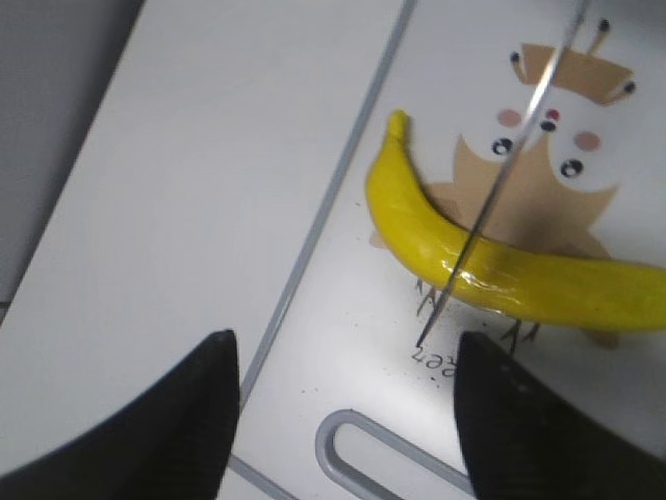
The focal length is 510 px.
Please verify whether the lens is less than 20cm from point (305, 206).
Nope.
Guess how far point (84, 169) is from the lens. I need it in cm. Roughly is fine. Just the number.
40
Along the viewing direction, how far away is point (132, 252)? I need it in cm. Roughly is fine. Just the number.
37
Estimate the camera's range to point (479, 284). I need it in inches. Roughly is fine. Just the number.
10
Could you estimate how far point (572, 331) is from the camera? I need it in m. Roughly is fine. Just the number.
0.27
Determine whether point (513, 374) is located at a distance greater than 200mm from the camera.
Nope.
